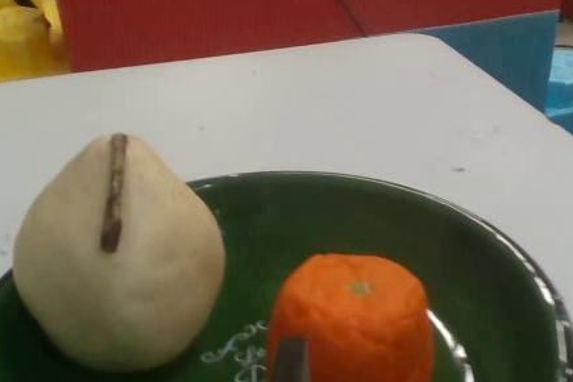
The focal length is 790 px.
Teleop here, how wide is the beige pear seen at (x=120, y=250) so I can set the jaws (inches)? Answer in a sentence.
The width across the beige pear seen at (x=120, y=250) works out to 3.1 in.
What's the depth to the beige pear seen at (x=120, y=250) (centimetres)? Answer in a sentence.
The range from the camera to the beige pear seen at (x=120, y=250) is 27.4 cm.
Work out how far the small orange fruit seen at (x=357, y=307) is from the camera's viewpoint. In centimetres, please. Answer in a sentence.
Measured from the camera, the small orange fruit seen at (x=357, y=307) is 27.2 cm away.
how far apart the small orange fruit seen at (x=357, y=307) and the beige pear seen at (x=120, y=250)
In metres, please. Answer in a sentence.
The Euclidean distance from the small orange fruit seen at (x=357, y=307) to the beige pear seen at (x=120, y=250) measures 0.084 m.
